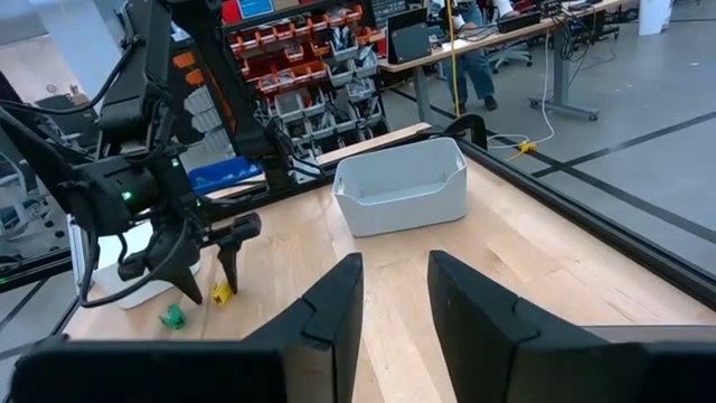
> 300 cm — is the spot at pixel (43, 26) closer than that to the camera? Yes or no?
no
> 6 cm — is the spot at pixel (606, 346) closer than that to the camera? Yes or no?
yes
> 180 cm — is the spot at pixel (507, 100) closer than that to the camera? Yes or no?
no
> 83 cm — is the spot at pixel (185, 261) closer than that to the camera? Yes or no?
yes
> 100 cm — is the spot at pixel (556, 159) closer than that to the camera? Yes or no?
no
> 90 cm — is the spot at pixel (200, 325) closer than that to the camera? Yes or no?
yes
